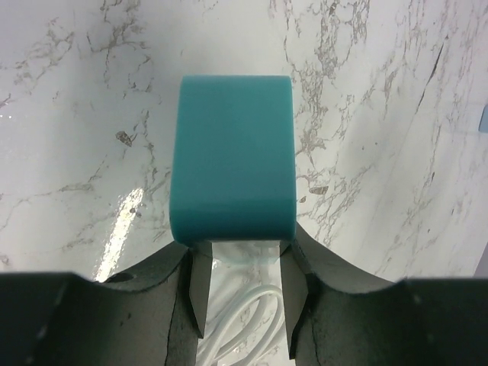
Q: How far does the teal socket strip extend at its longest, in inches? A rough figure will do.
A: about 2 in
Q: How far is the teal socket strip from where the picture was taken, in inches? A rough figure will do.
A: about 3 in
